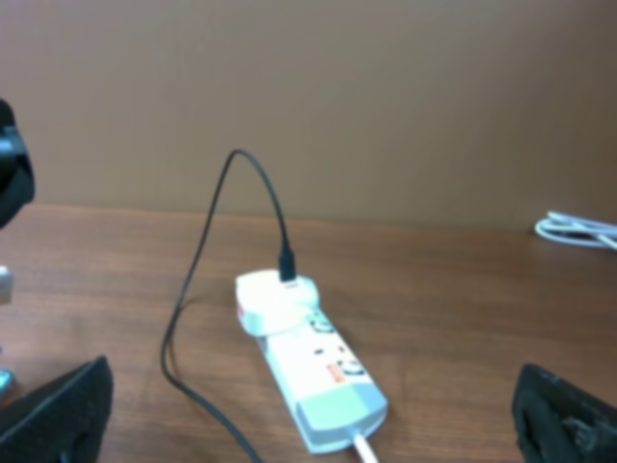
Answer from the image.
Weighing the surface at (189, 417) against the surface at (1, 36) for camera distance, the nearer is the surface at (189, 417).
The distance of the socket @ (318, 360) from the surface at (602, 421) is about 10.9 inches.
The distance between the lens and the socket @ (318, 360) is 13.0 inches.
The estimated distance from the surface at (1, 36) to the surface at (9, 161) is 18.5 inches.
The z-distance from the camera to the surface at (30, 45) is 22.4 inches.
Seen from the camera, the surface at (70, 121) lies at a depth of 24.1 inches.
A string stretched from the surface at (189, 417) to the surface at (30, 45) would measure 21.8 inches.
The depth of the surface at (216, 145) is 24.2 inches.
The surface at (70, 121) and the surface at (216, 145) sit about 8.6 inches from each other.
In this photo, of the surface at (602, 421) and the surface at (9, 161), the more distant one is the surface at (9, 161).
